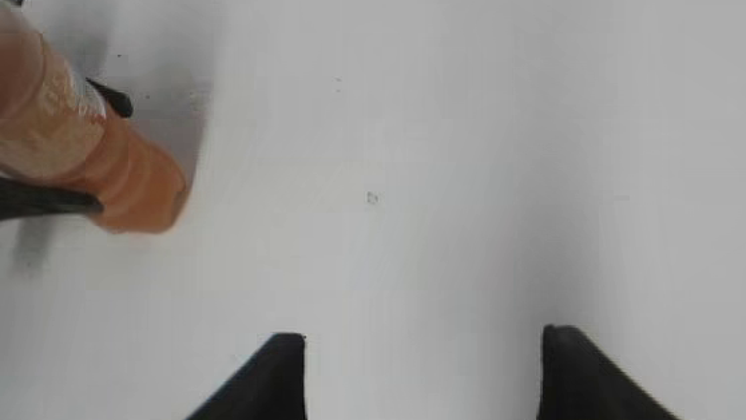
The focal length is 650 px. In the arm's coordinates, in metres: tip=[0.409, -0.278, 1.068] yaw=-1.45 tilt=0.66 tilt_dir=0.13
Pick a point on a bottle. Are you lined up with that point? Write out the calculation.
Bottle: at (80, 135)
Going straight down, the gripper lands at: (417, 395)
Gap right in the image ≈ -0.159 m
Gap up in the image ≈ 0.120 m
Image right, in the arm's axes = (cos(yaw), sin(yaw)) = (cos(-1.45), sin(-1.45)) = (0.121, -0.993)
Image up, in the arm's axes = (-sin(yaw), cos(yaw)) = (0.993, 0.121)
Move = gap right * image right + gap up * image up = -0.159 * (0.121, -0.993) + 0.120 * (0.993, 0.121) = (0.100, 0.172) m
New position = tip + move = (0.409, -0.278) + (0.100, 0.172) = (0.509, -0.106) m
Distance to move = sqrt(0.100^2 + 0.172^2) = 0.199 m
Lined up (within 0.02 m)? 0.199 >= 0.02, so no
